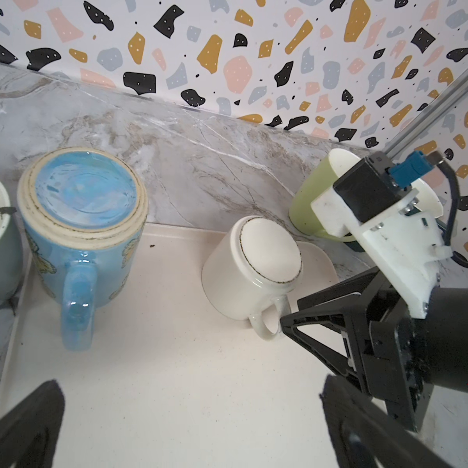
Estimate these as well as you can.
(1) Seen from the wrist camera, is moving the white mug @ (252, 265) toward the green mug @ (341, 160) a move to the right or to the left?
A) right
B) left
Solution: A)
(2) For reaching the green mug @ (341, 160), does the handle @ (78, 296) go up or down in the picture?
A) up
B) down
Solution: A)
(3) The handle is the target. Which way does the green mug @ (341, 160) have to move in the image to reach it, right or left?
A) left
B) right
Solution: A)
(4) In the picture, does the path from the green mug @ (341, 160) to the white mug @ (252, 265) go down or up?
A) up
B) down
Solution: B)
